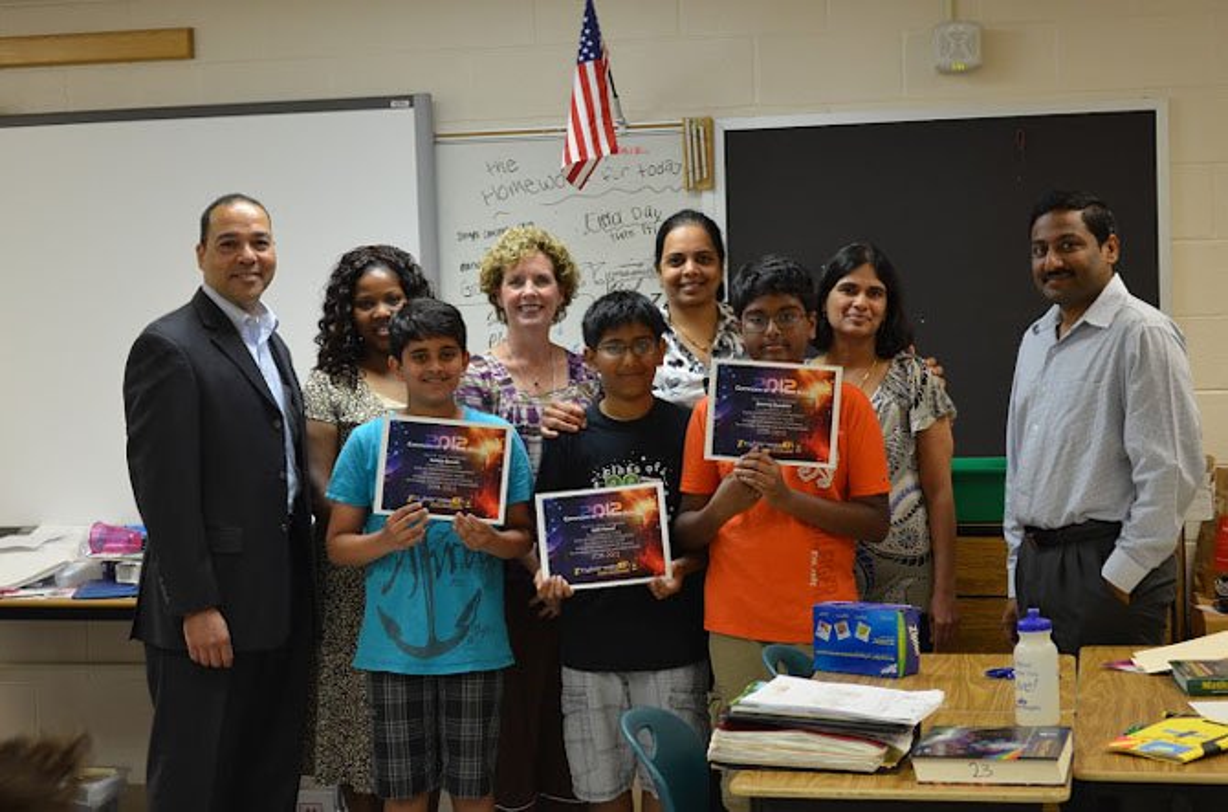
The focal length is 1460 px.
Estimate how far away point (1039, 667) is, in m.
2.545
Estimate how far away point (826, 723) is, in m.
2.396
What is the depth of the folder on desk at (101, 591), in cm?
480.5
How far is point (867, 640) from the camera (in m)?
2.977
